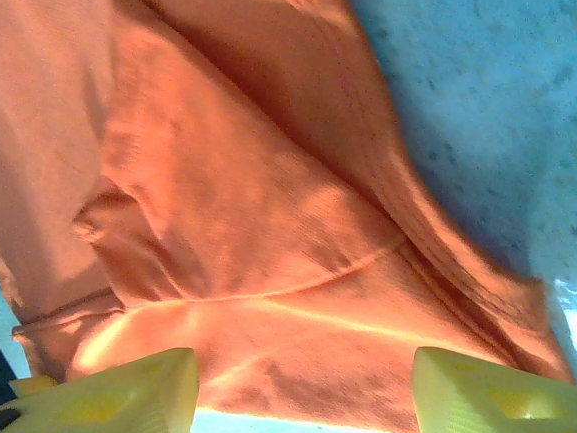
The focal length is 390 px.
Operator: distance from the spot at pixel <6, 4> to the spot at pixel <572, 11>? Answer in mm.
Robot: 273 mm
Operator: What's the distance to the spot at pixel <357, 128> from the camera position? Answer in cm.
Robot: 11.6 cm
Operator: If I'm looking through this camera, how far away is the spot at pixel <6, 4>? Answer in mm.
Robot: 225 mm
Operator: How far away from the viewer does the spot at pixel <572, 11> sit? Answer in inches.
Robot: 3.2 in
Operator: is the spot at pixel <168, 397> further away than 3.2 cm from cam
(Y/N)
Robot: Y
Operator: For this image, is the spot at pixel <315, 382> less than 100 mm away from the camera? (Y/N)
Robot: N
